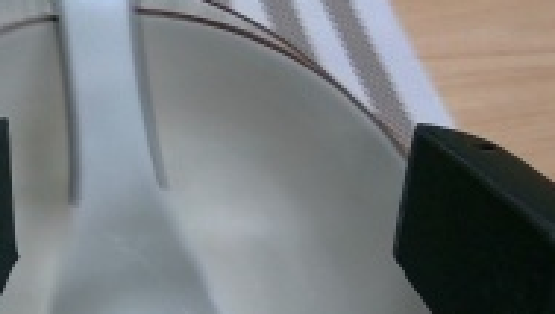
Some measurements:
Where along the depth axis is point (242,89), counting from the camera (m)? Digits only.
0.133
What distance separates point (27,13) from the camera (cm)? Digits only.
16.6
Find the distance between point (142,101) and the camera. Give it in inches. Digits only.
5.1
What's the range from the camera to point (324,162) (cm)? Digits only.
13.7
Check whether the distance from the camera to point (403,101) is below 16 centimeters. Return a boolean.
false
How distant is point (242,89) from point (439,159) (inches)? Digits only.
1.9
